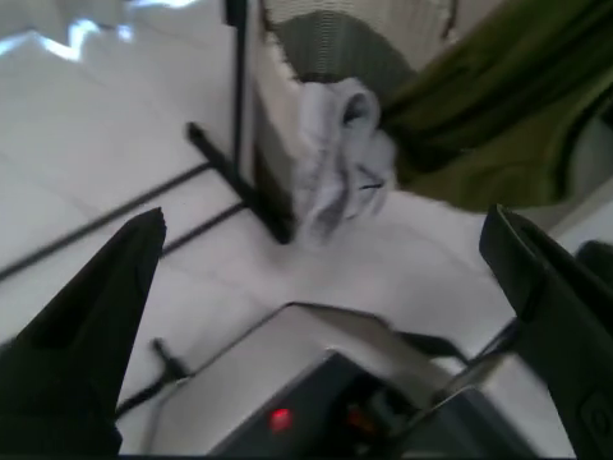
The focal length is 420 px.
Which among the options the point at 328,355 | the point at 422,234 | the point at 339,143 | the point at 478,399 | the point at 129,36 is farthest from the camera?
the point at 129,36

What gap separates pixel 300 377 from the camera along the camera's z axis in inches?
22.97

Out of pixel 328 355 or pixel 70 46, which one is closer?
pixel 328 355

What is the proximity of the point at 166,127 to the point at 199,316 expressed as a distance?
51.6 cm

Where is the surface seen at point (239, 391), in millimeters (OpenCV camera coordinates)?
(-91, 220, 559)

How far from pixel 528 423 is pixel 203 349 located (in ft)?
1.976

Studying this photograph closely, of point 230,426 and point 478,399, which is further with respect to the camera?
point 230,426

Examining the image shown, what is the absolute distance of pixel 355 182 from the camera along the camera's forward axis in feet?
1.833

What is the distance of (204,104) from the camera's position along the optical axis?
44.21 inches

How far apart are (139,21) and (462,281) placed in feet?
3.841

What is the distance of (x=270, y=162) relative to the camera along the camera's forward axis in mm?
829

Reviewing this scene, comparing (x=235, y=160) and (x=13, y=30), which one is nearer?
(x=235, y=160)

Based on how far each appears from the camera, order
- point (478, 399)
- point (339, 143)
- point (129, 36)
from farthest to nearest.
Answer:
1. point (129, 36)
2. point (339, 143)
3. point (478, 399)

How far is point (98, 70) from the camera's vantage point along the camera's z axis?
1108 mm

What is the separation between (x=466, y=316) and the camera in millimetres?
953

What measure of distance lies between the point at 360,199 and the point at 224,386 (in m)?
0.318

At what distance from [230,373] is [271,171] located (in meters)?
0.424

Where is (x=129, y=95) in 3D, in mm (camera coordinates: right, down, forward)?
(-473, -361, 1091)

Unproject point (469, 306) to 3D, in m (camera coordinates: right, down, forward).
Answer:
(0.375, 0.175, 0.966)

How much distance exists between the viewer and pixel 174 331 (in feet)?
2.713

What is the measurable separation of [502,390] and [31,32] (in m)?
1.369

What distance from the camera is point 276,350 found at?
0.596 metres

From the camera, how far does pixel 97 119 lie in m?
1.037
